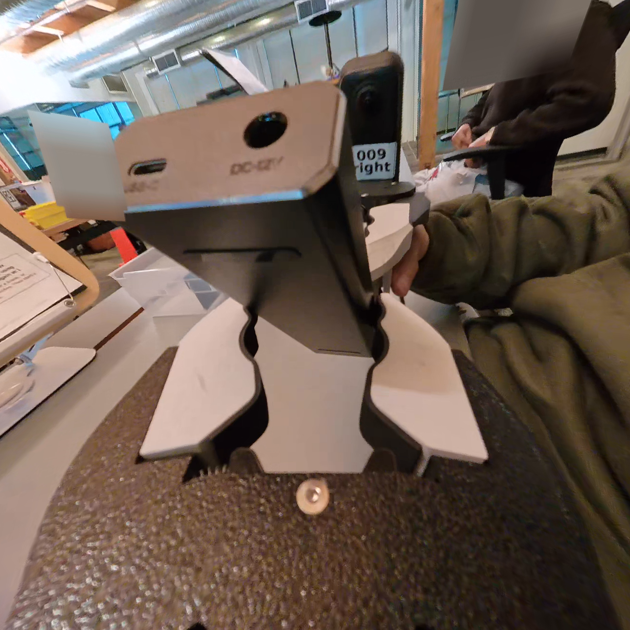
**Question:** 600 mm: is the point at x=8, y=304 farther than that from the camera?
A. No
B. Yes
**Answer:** A

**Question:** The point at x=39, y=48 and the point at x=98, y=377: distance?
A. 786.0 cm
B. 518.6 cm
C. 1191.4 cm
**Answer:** A

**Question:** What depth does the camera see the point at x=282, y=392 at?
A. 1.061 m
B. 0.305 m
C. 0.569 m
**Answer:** B

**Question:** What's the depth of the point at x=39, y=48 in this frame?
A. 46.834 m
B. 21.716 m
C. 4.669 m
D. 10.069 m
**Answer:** C

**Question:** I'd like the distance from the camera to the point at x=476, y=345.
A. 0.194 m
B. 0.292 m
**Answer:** B

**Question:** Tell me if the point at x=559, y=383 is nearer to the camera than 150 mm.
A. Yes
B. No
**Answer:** B

